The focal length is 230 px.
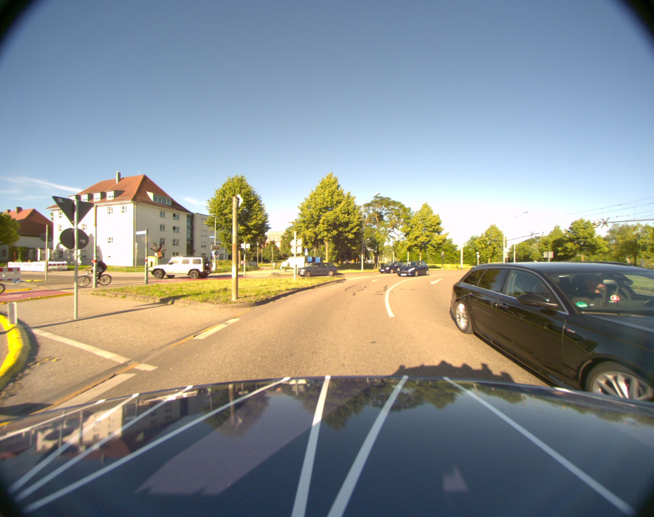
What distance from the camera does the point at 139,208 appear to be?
41356 mm

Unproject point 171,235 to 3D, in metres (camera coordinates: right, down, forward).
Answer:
(-32.17, -5.26, 47.15)

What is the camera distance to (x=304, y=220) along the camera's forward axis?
2700 cm

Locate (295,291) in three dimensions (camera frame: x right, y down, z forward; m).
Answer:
(-1.63, 1.52, 11.48)

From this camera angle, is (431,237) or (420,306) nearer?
(420,306)

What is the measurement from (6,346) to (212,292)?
5801 millimetres

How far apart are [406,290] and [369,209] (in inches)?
1435

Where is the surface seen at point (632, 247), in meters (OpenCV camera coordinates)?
(59.33, -2.73, 44.74)

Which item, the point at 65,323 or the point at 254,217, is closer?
the point at 65,323

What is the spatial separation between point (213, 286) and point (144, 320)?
6903 mm

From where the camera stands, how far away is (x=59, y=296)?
35.0ft

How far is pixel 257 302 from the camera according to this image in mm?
8244

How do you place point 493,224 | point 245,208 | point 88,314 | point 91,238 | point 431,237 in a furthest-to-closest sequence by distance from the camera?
1. point 493,224
2. point 91,238
3. point 431,237
4. point 245,208
5. point 88,314

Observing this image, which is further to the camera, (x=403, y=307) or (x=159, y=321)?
(x=403, y=307)

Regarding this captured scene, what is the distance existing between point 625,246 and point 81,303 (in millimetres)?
76135

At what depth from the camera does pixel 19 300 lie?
32.2ft

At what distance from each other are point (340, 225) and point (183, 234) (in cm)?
3992

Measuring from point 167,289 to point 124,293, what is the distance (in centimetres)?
185

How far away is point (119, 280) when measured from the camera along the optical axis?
18.6 meters

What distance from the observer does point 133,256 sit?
4059 centimetres

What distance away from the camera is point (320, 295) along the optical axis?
11040 mm

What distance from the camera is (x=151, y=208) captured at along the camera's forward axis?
43264 millimetres

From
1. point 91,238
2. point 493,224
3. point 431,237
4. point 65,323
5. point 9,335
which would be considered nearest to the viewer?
point 9,335
